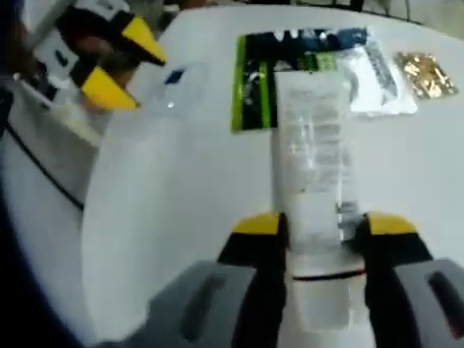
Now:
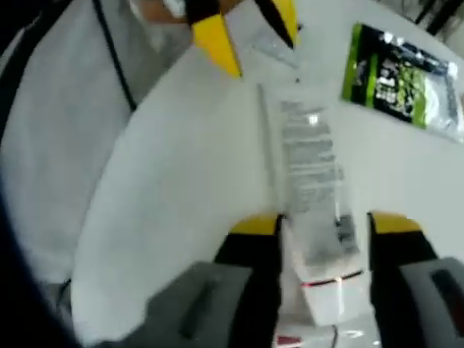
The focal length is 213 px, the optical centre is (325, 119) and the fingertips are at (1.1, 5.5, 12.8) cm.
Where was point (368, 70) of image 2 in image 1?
[259, 83]
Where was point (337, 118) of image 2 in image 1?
[234, 149]
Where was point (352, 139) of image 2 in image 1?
[253, 167]
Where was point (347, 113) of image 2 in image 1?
[242, 141]
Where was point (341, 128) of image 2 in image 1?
[240, 161]
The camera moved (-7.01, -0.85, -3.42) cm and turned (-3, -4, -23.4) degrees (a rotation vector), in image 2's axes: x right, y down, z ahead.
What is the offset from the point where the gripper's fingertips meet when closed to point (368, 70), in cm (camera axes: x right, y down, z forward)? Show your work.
Same point in image 1: (259, 83)
Lens distortion: small
Without the rotation = (259, 83) rotated by (3, 4, 23.4) degrees = (296, 52)
Disparity in x = 296 - 368 = -72 px
Pixels from centre = 296 - 325 = -29 px
Depth = (focal length · move right - pixels from centre · move ahead) / disparity = (213 · (-7.01) - (-29) · (-3.42)) / (-72) = (-1493.13 - 99.18) / (-72) = -1592.31 / (-72) = 22.1 cm
Right of the camera ≈ 4.6 cm
Down from the camera ≈ -5.3 cm
Offset = (right, down, depth) - fingertips = (4.6, -5.3, 22.1) - (1.1, 5.5, 12.8) = (3.5, -10.8, 9.3) cm
Between the fingers? no
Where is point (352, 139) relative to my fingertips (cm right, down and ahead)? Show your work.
Same point in image 1: (253, 167)
Lens distortion: small
Without the rotation = (253, 167) rotated by (3, 4, 23.4) degrees = (259, 126)
Disparity in x = 259 - 352 = -93 px
Pixels from centre = 259 - 325 = -66 px
Depth = (focal length · move right - pixels from centre · move ahead) / disparity = (213 · (-7.01) - (-66) · (-3.42)) / (-93) = (-1493.13 - 225.72) / (-93) = -1718.85 / (-93) = 18.5 cm
Right of the camera = (x - centre x) · depth / focal length = (352 - 325) · 18.5 / 213 = 2.3 cm
Down from the camera = (y - centre y) · depth / focal length = (139 - 119) · 18.5 / 213 = 1.7 cm
Offset = (right, down, depth) - fingertips = (2.3, 1.7, 18.5) - (1.1, 5.5, 12.8) = (1.2, -3.8, 5.7) cm
Between the fingers? no
